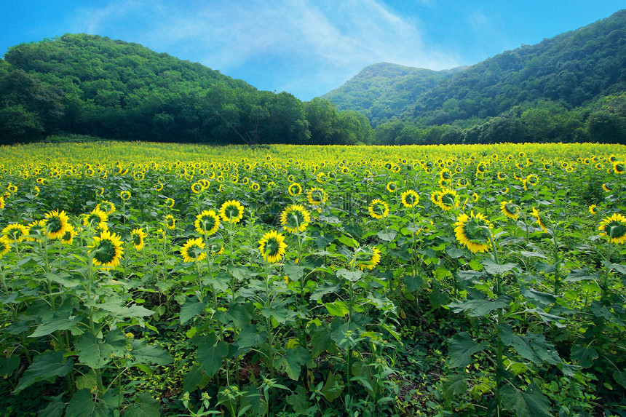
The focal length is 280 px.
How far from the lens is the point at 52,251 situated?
2277mm

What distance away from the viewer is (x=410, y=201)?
145 inches

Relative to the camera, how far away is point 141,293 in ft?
11.3

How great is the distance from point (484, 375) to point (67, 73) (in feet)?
239

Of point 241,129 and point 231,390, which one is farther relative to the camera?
point 241,129

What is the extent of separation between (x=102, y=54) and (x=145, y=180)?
2943 inches

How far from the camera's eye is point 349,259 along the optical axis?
7.68 feet

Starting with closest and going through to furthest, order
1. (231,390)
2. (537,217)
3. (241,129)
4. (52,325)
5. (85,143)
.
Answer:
(52,325)
(231,390)
(537,217)
(85,143)
(241,129)

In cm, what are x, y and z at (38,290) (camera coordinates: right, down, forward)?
(-207, 61, 209)

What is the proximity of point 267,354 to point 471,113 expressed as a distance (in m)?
78.0

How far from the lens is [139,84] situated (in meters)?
55.4

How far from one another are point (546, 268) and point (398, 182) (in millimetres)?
3800

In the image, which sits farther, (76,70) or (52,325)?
(76,70)

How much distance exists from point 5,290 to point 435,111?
84.6 meters

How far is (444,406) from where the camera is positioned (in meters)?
2.08

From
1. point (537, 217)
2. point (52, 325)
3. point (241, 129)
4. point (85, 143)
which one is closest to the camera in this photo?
point (52, 325)

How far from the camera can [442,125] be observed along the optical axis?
58.8 m

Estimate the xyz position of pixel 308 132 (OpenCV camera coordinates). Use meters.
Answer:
(-0.78, -12.49, 45.84)

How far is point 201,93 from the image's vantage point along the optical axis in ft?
166

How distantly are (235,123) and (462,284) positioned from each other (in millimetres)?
46303

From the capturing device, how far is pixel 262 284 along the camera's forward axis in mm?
2100

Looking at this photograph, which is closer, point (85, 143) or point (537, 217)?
point (537, 217)

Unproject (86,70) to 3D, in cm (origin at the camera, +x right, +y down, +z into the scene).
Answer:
(-4361, -2646, 5344)
